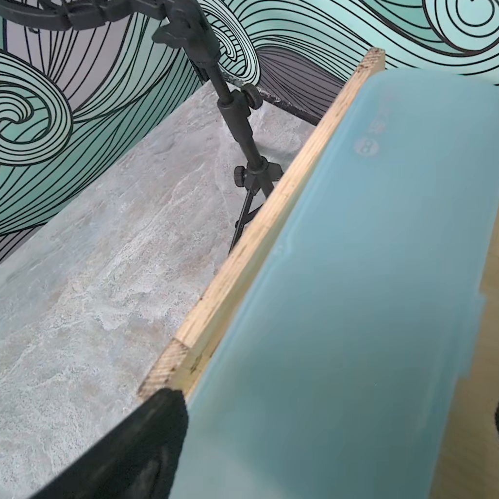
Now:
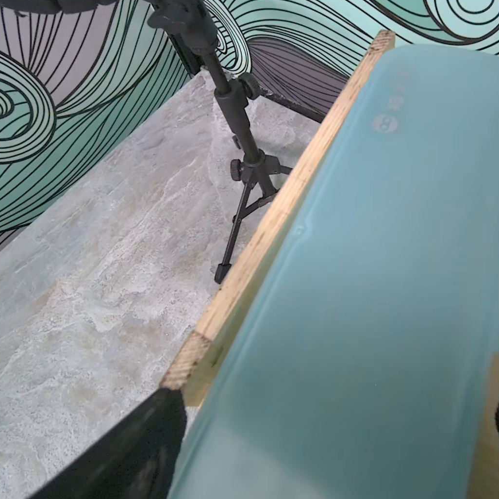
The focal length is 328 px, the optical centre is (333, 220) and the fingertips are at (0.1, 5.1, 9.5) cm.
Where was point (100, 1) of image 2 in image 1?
[107, 18]
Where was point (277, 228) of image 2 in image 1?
[258, 242]
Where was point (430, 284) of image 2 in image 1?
[407, 301]
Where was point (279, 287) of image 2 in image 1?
[261, 298]
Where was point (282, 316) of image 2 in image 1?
[264, 327]
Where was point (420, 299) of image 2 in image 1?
[396, 315]
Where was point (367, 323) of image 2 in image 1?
[344, 337]
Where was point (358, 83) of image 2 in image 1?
[346, 101]
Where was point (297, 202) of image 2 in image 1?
[279, 217]
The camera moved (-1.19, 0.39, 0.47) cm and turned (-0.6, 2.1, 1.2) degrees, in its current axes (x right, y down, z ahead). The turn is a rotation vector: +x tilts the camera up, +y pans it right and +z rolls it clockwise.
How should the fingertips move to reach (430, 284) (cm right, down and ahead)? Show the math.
Match in image 1: (407, 301)
Lens distortion: small
Corrected for the turn = (407, 301) rotated by (0.6, -2.1, -1.2) degrees = (396, 295)
Disparity in x = 396 − 430 = -34 px
Pixels from centre = 396 − 333 = 63 px
Depth = (focal length × move right − pixels from centre × move ahead) / disparity = (328 × (-1.19) − 63 × 0.47) / (-34) = (-390.32 − 29.61) / (-34) = -419.93 / (-34) = 12.4 cm
Right of the camera = (x − centre x) × depth / focal length = (430 − 333) × 12.4 / 328 = 3.7 cm
Down from the camera = (y − centre y) × depth / focal length = (284 − 220) × 12.4 / 328 = 2.4 cm
From the fingertips = (right, down, depth) − fingertips = (3.7, 2.4, 12.4) − (0.1, 5.1, 9.5) = (3.6, -2.7, 2.9) cm
Is that point where the fingertips would close? no
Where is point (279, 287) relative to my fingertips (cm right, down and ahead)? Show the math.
Match in image 1: (261, 298)
Lens distortion: small
Corrected for the turn = (261, 298) rotated by (0.6, -2.1, -1.2) degrees = (250, 297)
Disparity in x = 250 − 279 = -29 px
Pixels from centre = 250 − 333 = -83 px
Depth = (focal length × move right − pixels from centre × move ahead) / disparity = (328 × (-1.19) − (-83) × 0.47) / (-29) = (-390.32 − (-39.01)) / (-29) = -351.31 / (-29) = 12.1 cm
Right of the camera ≈ -2.0 cm
Down from the camera ≈ 2.3 cm
From the fingertips = (right, down, depth) − fingertips = (-2.0, 2.3, 12.1) − (0.1, 5.1, 9.5) = (-2.1, -2.8, 2.6) cm
Is that point where the fingertips would close? no
